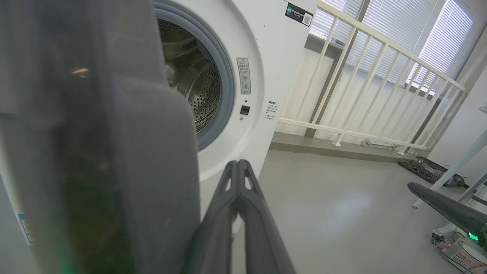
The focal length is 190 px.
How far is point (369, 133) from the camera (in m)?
1.442
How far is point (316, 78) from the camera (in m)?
1.222
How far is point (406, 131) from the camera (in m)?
1.505
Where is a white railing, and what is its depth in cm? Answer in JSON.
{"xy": [413, 115], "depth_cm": 144.4}
